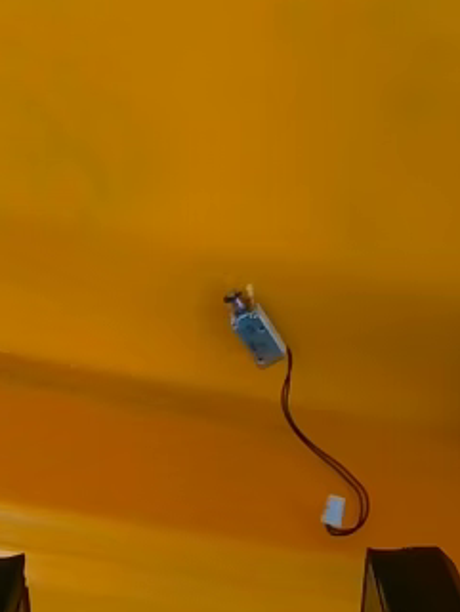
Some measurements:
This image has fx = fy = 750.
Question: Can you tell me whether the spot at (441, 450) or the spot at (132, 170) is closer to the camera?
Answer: the spot at (132, 170)

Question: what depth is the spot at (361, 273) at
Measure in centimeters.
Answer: 25.2 cm

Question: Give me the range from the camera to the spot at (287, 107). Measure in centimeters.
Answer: 22.5 cm

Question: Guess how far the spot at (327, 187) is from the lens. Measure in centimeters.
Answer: 23.8 cm

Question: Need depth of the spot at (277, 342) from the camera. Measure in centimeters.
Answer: 25.3 cm

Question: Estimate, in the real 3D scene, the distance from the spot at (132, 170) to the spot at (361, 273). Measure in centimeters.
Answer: 8.3 cm

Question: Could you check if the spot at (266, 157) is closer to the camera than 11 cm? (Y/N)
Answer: N

